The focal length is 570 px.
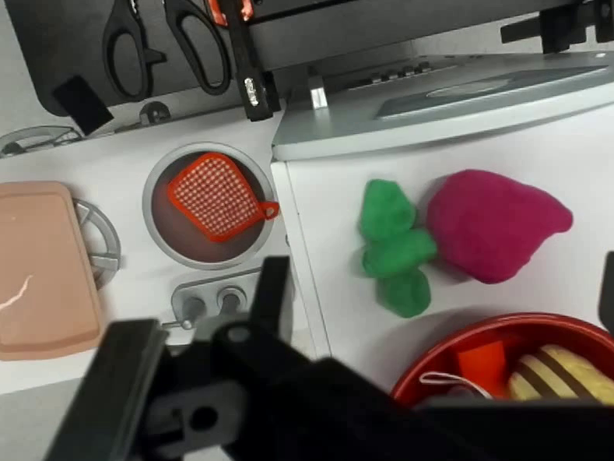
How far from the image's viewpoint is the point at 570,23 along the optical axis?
1.426 feet

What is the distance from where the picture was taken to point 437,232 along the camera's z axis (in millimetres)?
302

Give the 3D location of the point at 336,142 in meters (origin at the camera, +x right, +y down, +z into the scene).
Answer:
(0.015, -0.045, 0.289)

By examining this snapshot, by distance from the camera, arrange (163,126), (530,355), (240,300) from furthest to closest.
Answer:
(240,300) → (163,126) → (530,355)

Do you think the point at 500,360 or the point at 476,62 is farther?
the point at 476,62

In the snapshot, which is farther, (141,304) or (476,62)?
(141,304)

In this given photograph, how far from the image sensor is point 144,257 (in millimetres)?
743

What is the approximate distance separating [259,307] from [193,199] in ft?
2.068

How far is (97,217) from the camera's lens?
0.721m

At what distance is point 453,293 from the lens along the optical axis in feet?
1.124

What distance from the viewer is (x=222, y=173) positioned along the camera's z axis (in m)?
0.721

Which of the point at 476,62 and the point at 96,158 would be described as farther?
the point at 96,158

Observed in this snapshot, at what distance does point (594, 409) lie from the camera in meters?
0.093

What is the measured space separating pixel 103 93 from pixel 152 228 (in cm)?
31.1

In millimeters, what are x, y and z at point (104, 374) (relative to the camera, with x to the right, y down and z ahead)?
(-36, 25, 104)

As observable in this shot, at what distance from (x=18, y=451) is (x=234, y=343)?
1493mm

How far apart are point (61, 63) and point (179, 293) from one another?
1.235 feet

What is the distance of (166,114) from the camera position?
2.797ft

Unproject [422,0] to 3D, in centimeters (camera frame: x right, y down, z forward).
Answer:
(8.5, -16.9, 40.9)

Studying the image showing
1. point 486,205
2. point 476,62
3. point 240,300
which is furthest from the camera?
point 240,300

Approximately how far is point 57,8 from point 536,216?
0.359 meters

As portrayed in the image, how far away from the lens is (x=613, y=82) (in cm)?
26.1

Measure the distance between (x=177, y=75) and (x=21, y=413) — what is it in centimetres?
118.6
